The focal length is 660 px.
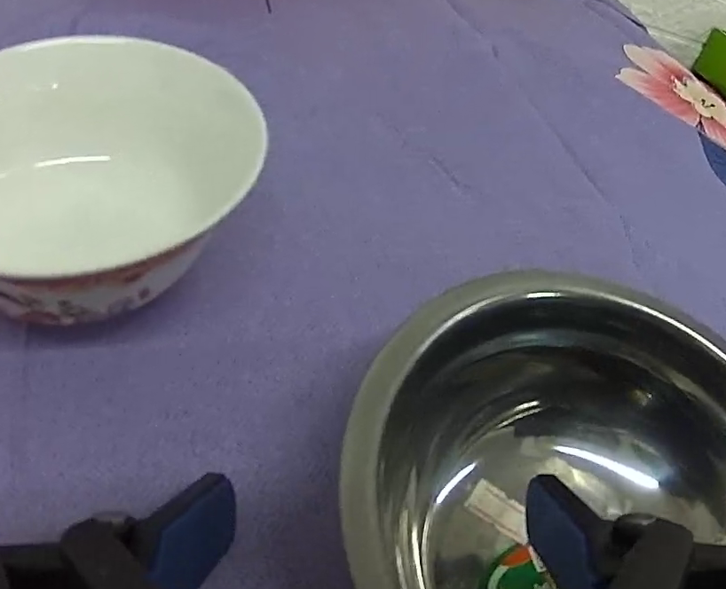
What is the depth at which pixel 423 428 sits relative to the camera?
0.549ft

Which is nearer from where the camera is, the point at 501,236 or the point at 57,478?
the point at 57,478

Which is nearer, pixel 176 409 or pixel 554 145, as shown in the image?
pixel 176 409

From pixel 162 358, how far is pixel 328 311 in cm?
5.7

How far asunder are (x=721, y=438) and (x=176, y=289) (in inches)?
6.84

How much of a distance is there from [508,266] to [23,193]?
180 mm

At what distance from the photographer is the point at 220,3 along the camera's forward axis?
0.36 meters

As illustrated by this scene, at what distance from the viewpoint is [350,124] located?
29.6 cm

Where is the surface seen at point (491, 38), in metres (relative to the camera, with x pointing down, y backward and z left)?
(-0.171, -0.411, -0.083)

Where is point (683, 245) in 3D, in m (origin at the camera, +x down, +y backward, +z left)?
(-0.026, -0.298, -0.157)

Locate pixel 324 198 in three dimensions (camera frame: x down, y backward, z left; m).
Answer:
(-0.037, -0.255, 0.015)

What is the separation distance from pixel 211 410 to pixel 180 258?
0.04 m

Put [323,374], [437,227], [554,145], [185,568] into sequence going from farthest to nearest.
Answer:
[554,145] → [437,227] → [323,374] → [185,568]

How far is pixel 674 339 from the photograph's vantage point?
0.18m

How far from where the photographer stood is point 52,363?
0.582ft

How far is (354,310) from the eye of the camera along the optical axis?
0.22 meters

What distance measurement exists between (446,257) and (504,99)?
0.483 feet

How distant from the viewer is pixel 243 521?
0.16m

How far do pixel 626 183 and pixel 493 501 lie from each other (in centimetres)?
21.2

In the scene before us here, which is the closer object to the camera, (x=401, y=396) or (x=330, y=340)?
(x=401, y=396)

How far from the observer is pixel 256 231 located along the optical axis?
23.4cm

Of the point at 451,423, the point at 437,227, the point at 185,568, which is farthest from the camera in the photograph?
the point at 437,227

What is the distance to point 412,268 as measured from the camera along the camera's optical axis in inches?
9.44
